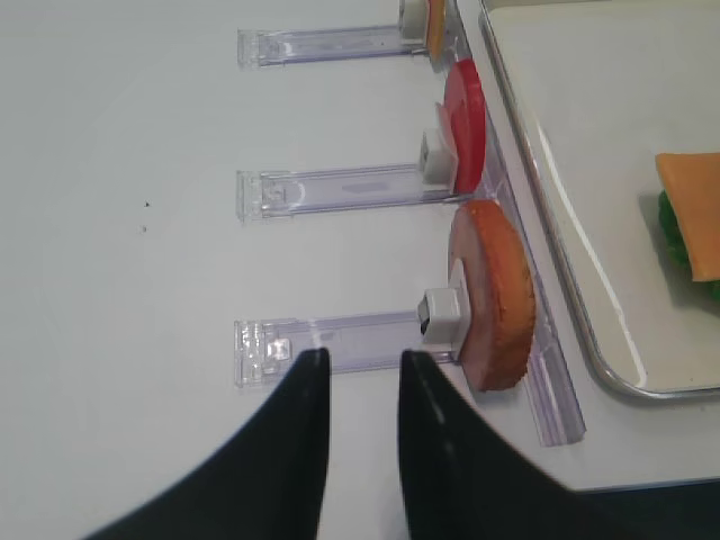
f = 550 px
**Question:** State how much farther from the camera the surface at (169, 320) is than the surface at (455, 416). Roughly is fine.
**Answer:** 267 millimetres

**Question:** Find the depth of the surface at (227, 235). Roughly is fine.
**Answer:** 385 millimetres

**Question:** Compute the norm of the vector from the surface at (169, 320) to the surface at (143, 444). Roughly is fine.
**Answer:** 76 millimetres

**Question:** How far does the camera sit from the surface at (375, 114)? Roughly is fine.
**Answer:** 441 millimetres

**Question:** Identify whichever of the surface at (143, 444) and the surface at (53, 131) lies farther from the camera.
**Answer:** the surface at (53, 131)

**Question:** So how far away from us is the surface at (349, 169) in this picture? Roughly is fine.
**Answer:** 411 millimetres

